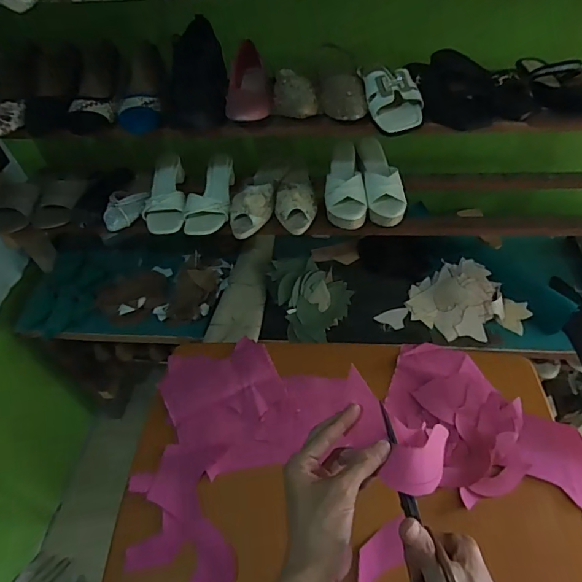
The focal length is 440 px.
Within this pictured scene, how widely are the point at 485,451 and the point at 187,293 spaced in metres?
0.727

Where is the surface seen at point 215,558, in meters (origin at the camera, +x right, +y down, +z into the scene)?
(-0.118, 0.416, 0.688)

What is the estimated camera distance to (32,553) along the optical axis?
4.288 feet

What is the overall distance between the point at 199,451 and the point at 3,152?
0.934 m

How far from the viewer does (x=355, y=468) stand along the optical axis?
0.392 meters

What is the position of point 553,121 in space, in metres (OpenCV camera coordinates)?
(0.429, -0.278, 0.724)

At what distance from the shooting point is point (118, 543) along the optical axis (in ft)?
2.277

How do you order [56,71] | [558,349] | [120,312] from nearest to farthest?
[56,71]
[558,349]
[120,312]

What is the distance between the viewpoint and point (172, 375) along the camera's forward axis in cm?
85.6

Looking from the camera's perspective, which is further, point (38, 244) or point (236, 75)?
point (38, 244)

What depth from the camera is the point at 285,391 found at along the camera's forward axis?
2.755 ft

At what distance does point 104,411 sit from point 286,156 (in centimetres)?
101.9

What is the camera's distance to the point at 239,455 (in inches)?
31.37

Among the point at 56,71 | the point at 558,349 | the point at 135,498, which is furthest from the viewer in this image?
the point at 558,349

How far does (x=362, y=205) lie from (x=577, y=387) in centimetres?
92.6

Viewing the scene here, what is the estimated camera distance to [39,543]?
1.326 metres

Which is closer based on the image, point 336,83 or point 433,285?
point 336,83

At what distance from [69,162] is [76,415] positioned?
0.795 metres

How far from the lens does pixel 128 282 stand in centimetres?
114.8

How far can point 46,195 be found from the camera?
3.351ft

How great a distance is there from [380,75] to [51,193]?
77.9cm

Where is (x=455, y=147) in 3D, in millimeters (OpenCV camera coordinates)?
(449, -394, 1211)

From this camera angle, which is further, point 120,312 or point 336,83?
point 120,312
